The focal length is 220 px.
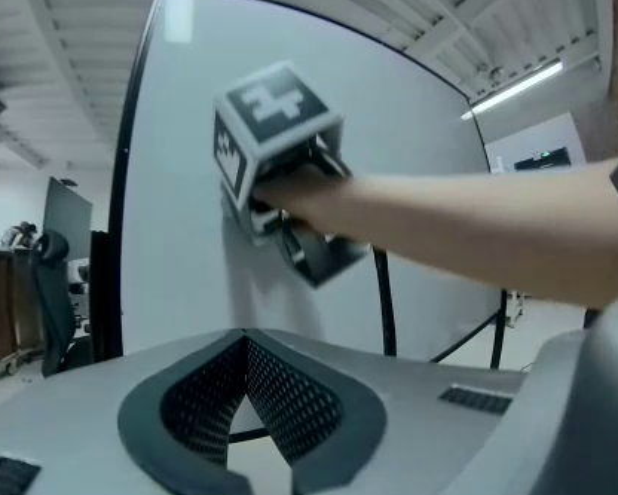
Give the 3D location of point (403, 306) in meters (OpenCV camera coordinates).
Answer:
(0.198, 0.124, 0.476)

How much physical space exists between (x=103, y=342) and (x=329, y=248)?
0.302 meters

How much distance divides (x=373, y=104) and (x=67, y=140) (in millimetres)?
4192

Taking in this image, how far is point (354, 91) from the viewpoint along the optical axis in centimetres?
45.3

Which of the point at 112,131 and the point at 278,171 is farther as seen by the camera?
the point at 112,131

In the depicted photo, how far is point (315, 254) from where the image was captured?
0.193m

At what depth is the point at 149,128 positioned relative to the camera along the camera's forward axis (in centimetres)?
23.9

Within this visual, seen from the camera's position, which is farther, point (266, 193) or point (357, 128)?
point (357, 128)

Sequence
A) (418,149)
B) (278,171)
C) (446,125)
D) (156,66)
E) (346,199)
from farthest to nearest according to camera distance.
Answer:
1. (446,125)
2. (418,149)
3. (156,66)
4. (278,171)
5. (346,199)

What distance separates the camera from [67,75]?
0.922m

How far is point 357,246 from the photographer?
19.7 cm

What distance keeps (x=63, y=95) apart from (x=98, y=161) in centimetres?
177.9

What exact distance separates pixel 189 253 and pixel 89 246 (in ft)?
0.441

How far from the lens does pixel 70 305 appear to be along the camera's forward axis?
0.789m

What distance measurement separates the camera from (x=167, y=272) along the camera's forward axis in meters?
0.257

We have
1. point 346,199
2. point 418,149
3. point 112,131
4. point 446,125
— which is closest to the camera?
point 346,199

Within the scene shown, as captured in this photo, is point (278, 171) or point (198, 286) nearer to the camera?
point (278, 171)

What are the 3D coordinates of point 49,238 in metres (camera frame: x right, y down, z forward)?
(-1.179, 0.004, 0.603)

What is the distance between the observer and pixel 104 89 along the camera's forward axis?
4.596 ft

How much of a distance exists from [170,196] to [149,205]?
0.103 ft

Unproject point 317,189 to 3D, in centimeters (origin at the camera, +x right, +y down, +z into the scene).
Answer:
(0.7, -4.4, 16.9)

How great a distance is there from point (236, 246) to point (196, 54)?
35.1 centimetres

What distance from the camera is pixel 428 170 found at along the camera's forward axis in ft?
1.848
